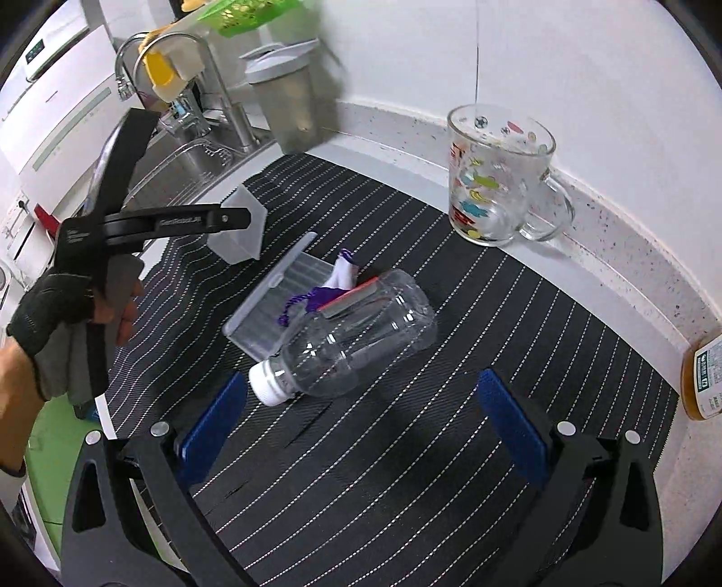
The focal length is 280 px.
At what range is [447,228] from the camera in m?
0.26

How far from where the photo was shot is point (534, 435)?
6.2 centimetres

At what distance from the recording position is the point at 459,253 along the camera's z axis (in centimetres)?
24.4

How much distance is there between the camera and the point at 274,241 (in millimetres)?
286

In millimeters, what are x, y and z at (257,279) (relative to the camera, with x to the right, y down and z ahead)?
(-103, -13, 263)

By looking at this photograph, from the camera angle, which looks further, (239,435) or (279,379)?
(239,435)

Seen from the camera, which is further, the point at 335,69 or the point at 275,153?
the point at 275,153

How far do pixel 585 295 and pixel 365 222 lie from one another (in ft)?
0.77

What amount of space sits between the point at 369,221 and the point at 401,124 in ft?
0.47

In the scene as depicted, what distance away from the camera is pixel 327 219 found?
290 mm

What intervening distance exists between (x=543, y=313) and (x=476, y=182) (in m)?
0.12

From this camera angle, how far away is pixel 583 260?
217 millimetres

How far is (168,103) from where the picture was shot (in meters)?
0.73

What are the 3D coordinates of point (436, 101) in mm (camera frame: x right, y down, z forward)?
(84, -212, 248)

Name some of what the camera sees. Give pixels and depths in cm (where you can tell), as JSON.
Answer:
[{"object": "amber bottle", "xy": [704, 379]}, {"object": "empty clear plastic bottle", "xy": [357, 334]}, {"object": "printed glass mug", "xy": [497, 181]}, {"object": "black striped mat", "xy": [406, 452], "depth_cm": 16.9}, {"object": "purple-and-white pouch", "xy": [345, 273], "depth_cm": 20.5}, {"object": "red wrapper", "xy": [357, 294], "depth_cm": 17.6}]

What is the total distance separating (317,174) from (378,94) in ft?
0.45

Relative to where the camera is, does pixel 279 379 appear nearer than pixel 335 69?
Yes

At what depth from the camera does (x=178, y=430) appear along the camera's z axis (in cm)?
6.4
